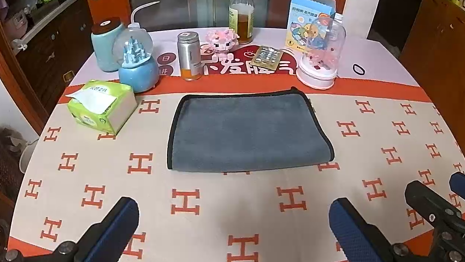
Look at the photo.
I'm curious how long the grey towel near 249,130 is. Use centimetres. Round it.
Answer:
I'd put the grey towel near 249,130 at 30 cm.
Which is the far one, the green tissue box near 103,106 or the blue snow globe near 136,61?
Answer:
The blue snow globe lies farther out.
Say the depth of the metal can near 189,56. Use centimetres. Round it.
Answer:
Close to 50 cm.
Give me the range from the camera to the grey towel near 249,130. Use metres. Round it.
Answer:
Close to 0.43 m.
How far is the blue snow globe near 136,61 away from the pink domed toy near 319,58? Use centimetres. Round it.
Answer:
They're about 43 cm apart.
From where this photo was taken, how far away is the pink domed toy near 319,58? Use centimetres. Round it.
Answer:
50 cm or so.
